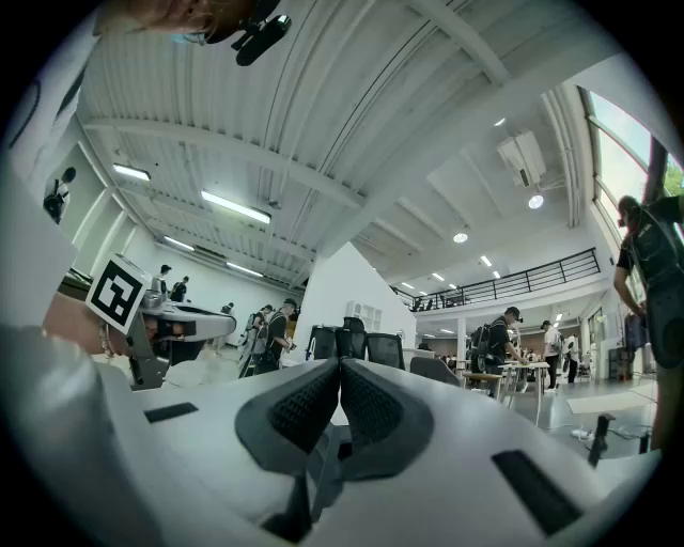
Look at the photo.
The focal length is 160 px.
1. Is the camera more than 40 feet away from the spot at (466,254)? (Y/N)
N
2. Is the camera more than 6 feet away from the spot at (369,277)? (Y/N)
Y
3. Is the camera more than 3 feet away from the spot at (259,214)? (Y/N)
Y
4. Is the camera more than 8.9 feet away from the spot at (395,318)? (Y/N)
Y
